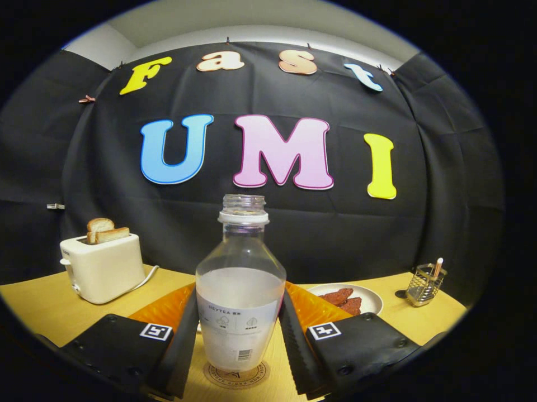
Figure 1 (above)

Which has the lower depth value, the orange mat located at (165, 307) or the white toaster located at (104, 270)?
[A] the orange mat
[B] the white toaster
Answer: A
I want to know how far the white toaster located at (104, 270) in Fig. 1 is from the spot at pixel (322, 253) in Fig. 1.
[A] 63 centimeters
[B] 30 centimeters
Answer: A
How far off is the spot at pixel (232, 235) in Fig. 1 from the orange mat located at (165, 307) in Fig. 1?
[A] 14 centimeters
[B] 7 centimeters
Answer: B
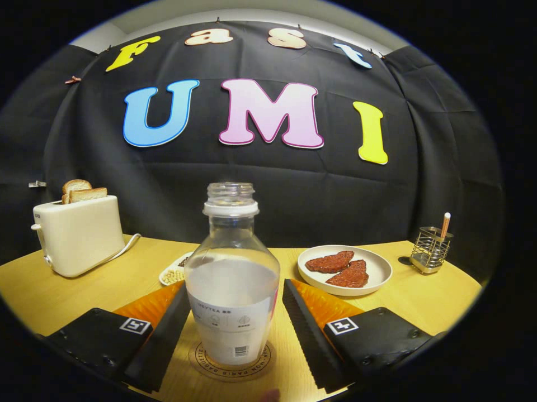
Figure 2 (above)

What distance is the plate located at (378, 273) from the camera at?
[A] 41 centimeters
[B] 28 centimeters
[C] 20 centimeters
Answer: B
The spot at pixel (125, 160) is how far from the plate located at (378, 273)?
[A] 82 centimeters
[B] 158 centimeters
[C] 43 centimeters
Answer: A
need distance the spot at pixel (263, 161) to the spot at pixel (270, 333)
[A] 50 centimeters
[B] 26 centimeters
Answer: A
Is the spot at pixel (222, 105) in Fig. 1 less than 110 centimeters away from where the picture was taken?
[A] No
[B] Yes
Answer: B
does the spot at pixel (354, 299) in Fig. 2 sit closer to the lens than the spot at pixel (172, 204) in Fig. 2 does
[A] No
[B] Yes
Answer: B
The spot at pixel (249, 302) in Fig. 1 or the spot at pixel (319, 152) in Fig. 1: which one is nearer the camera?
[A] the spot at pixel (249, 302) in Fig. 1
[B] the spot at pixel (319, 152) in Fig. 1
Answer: A
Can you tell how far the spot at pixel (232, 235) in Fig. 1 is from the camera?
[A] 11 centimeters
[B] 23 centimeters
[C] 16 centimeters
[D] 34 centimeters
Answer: A
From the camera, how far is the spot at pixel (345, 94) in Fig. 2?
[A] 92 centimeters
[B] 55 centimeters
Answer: B
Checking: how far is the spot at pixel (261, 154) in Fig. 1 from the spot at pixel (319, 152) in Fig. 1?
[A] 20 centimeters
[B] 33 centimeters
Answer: A
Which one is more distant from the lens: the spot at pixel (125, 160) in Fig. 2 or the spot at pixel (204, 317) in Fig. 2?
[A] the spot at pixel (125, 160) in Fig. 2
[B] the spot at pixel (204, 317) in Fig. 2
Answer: A
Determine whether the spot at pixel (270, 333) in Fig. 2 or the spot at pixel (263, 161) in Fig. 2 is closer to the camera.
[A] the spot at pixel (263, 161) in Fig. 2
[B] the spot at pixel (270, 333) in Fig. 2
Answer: B
